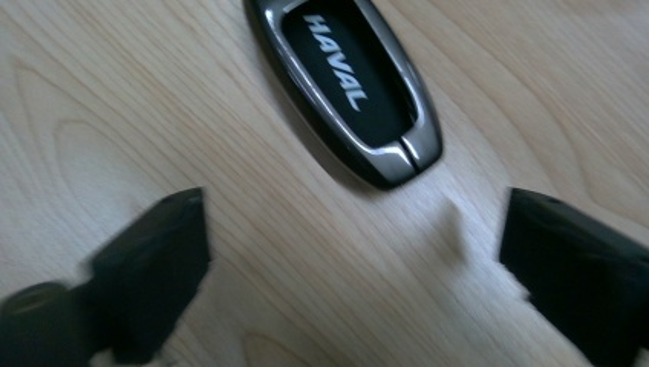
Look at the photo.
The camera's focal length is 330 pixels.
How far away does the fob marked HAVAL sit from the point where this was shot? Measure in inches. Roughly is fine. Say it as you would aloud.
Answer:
four inches
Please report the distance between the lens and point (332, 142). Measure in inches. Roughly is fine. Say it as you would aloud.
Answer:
four inches
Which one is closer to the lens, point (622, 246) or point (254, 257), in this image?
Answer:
point (622, 246)
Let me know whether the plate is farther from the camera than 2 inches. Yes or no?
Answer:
no plate in view
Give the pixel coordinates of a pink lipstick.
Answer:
no pink lipstick visible
